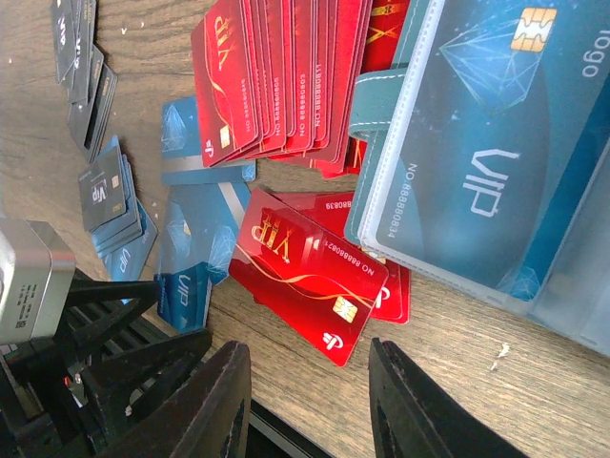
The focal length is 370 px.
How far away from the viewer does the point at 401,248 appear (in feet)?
0.437

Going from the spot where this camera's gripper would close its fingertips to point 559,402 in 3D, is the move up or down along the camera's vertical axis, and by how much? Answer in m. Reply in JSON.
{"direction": "down", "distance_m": 0.022}

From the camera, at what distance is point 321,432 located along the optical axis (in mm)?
184

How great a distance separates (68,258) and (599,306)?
0.193m

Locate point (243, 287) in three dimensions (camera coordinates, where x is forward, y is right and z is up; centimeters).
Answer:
(21.3, -3.4, -3.4)

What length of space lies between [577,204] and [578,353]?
0.160 feet

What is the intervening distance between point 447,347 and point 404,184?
0.213 ft

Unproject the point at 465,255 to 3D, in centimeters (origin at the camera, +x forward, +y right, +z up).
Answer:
(12.1, 5.3, -0.9)

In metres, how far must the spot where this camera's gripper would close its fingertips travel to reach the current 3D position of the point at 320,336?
0.082

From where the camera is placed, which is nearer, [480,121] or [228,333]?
[480,121]

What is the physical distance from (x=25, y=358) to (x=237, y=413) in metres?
0.142

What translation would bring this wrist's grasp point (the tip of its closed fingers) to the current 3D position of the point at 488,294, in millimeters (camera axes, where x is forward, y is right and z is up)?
(23, 58, 13)

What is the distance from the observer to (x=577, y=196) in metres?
0.102

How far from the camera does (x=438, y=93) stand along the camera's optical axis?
12.0cm

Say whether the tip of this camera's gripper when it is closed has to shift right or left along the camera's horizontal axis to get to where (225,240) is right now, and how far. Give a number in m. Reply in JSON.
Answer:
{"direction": "left", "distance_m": 0.047}

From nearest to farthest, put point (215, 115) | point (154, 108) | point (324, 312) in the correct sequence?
point (324, 312) → point (215, 115) → point (154, 108)

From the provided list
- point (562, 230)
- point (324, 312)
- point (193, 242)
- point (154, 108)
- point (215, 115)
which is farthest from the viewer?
point (154, 108)

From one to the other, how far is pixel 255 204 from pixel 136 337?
0.176 meters

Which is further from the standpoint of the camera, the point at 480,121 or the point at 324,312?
the point at 324,312

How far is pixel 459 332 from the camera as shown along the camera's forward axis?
0.453 ft

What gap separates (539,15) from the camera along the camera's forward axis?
102mm

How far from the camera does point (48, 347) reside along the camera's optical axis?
17.7cm

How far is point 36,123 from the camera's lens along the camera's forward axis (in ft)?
1.366

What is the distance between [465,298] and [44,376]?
0.188 metres

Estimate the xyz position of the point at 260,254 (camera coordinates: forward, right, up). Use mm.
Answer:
(197, -22, -13)

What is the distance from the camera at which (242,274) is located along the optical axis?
207 millimetres

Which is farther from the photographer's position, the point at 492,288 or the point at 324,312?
the point at 324,312
